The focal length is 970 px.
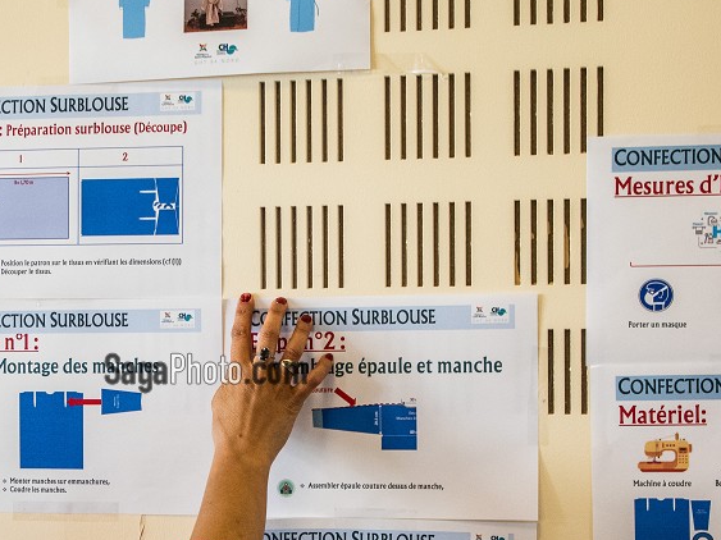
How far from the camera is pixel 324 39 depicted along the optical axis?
119 centimetres

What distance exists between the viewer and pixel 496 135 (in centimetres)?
119

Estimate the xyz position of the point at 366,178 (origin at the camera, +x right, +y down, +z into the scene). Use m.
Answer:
(0.00, -0.11, 1.18)

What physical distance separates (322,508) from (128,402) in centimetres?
27

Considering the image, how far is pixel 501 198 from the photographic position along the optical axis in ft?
3.86

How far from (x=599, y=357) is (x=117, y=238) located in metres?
0.58

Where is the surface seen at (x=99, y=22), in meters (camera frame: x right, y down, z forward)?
(-0.32, -0.30, 1.19)

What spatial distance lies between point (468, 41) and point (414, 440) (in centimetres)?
47

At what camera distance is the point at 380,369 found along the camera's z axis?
1155mm

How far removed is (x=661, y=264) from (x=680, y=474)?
239mm

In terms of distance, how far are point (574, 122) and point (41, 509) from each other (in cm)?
79

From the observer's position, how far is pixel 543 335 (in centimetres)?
117

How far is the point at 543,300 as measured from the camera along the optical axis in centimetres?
117

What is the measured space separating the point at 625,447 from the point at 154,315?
1.87 ft

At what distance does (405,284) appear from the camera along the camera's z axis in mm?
1170

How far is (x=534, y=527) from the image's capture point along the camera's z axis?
3.76 ft

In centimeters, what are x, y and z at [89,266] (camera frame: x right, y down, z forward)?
(-33, 0, 117)

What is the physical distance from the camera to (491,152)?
3.88ft
